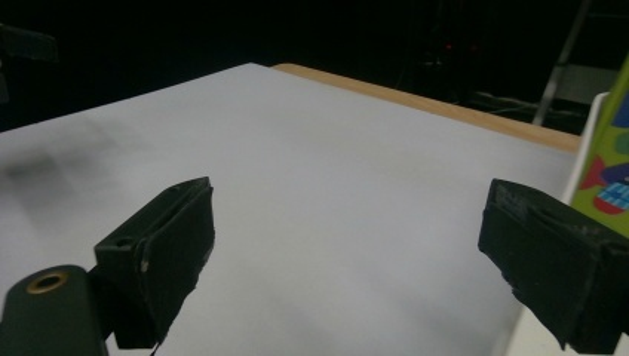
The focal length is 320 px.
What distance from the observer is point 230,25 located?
1.266m

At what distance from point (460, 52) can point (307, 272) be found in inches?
78.39

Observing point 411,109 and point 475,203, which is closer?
point 475,203

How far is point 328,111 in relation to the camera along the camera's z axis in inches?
17.95

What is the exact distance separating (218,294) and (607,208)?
0.283 meters

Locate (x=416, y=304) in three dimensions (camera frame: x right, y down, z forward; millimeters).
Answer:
(67, 82, 208)

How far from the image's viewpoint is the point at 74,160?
36.5cm

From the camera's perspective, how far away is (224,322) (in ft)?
0.664

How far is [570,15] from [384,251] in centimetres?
200.5

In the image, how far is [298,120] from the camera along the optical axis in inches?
17.13

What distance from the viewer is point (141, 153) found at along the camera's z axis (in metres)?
0.375

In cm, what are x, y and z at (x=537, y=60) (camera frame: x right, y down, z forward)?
(124.8, -65.6, 177.4)

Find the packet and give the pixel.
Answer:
(611, 165)

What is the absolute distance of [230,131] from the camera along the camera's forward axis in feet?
1.367

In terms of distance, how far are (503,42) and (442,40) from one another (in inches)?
13.56

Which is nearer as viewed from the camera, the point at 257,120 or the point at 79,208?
the point at 79,208

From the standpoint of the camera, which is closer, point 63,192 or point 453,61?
point 63,192

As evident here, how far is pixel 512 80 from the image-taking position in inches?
75.37
